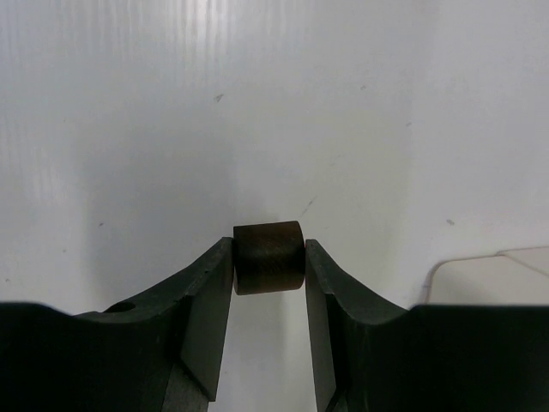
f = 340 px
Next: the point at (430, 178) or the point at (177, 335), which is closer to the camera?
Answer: That's the point at (177, 335).
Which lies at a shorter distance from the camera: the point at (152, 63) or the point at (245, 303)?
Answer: Going with the point at (152, 63).
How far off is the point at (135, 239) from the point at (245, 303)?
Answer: 6.9cm
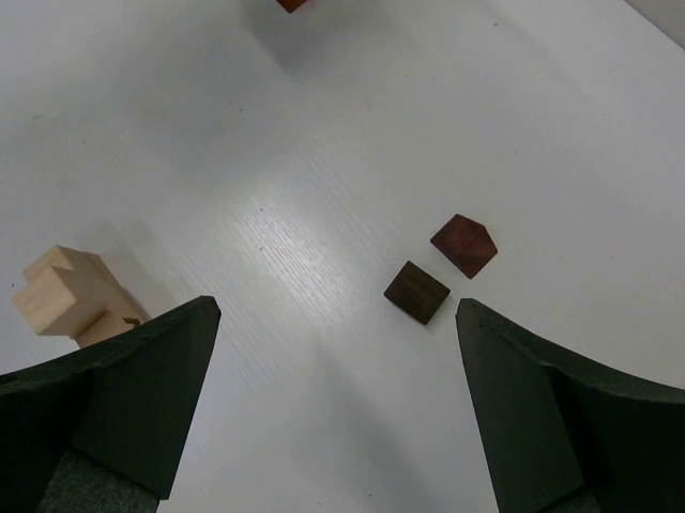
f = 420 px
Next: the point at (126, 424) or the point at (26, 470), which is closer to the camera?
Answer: That's the point at (26, 470).
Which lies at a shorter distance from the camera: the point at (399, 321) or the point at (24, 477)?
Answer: Going with the point at (24, 477).
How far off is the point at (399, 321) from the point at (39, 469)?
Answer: 24.5cm
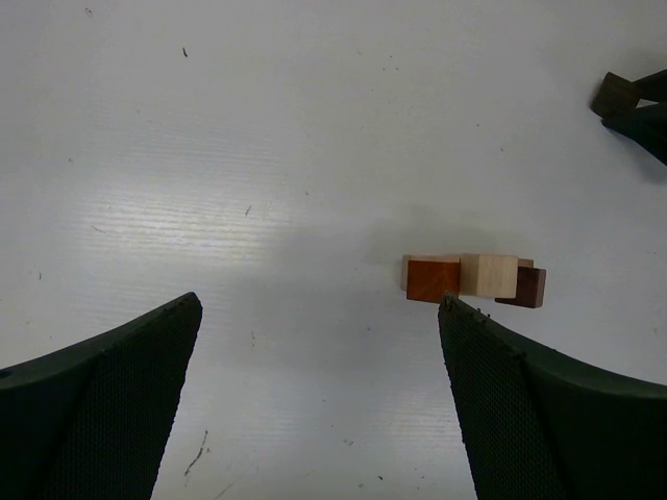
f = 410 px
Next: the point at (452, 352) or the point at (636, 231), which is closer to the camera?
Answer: That's the point at (452, 352).
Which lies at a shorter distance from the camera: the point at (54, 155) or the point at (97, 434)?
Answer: Going with the point at (97, 434).
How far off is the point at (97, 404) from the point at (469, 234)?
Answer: 32.2cm
